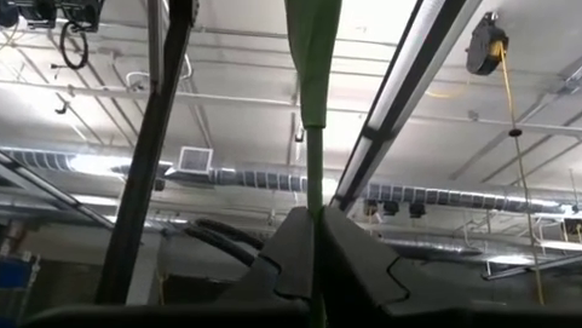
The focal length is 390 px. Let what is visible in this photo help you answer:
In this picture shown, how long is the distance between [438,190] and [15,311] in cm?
458.5

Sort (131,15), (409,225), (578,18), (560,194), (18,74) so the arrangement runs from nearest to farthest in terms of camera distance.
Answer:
(578,18), (131,15), (18,74), (560,194), (409,225)

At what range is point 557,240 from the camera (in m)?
4.877

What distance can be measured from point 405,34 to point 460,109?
193.8 cm

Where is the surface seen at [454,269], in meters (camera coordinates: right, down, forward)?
(2.130, 1.373, 5.158)

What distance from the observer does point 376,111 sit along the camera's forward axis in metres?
2.052

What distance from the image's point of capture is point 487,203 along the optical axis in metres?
4.312

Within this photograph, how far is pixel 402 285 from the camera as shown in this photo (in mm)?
65

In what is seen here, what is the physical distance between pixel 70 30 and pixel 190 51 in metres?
0.836

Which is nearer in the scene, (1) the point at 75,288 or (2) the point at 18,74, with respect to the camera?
(2) the point at 18,74

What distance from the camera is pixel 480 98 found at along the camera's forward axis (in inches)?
123.29

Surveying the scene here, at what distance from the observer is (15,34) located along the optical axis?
2839 mm

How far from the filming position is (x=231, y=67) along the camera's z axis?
3109 mm

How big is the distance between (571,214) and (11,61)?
569.9cm

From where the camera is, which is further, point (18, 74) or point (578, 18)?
point (18, 74)

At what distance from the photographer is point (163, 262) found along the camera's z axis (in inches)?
200.98

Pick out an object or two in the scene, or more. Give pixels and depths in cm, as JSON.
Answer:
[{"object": "green stem", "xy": [312, 199], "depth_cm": 10.2}]

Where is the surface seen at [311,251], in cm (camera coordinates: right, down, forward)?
(0.4, 1.7, 7.8)
